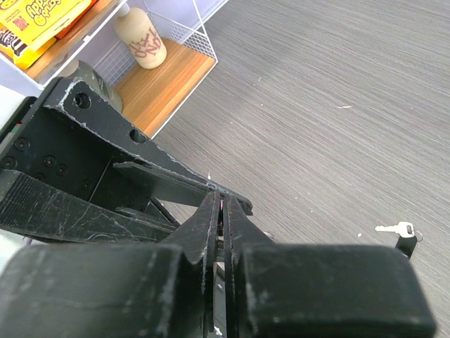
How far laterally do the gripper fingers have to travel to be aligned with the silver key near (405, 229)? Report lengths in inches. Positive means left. -10.9
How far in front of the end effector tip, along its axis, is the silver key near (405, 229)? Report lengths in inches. 4.6
